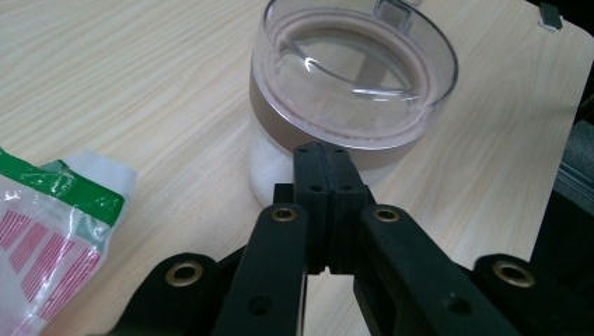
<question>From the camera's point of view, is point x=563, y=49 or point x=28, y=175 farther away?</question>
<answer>point x=563, y=49</answer>
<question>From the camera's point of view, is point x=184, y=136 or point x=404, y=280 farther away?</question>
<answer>point x=184, y=136</answer>
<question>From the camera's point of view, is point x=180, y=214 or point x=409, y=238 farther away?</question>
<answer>point x=180, y=214</answer>
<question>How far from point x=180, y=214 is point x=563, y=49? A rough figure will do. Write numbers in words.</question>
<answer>forty-two centimetres</answer>
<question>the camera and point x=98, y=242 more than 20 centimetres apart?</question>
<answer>no</answer>
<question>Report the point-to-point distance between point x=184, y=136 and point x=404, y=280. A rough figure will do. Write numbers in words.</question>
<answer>eighteen centimetres</answer>
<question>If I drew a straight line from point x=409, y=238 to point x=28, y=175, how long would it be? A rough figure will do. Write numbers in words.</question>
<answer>fourteen centimetres</answer>
